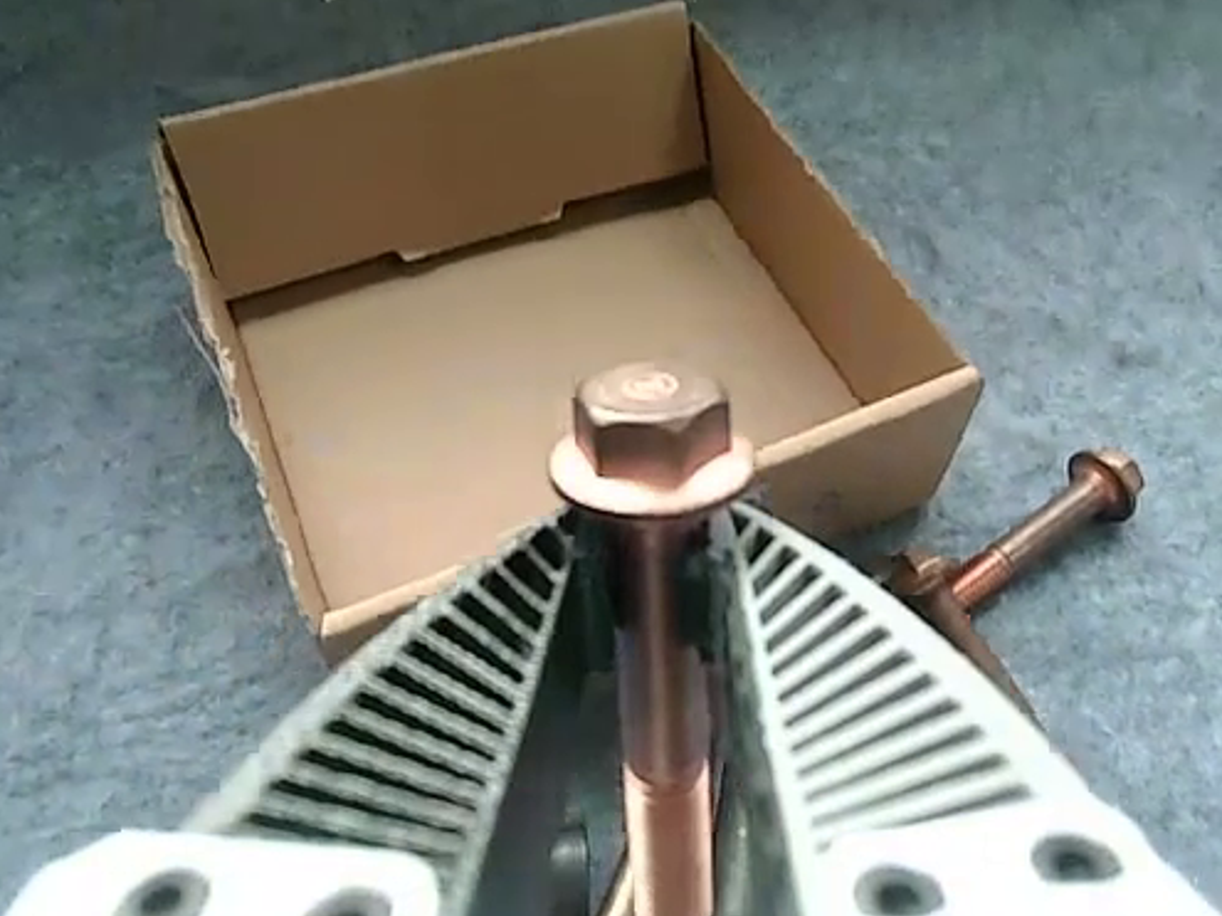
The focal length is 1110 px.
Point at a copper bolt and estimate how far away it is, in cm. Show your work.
Pixel: (1102, 492)
Edge pixels: (977, 608), (1129, 459)
Apparent span = √((1129 - 977)² + (608 - 459)²) = 213 px
True span ≈ 5.7 cm
Distance = focal length · true span / apparent span = 1110 · 5.7 / 213 = 29.7 cm
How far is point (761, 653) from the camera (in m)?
0.103
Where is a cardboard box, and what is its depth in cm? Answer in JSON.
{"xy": [415, 245], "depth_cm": 32.4}
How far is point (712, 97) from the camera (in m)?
0.336
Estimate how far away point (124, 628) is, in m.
0.256
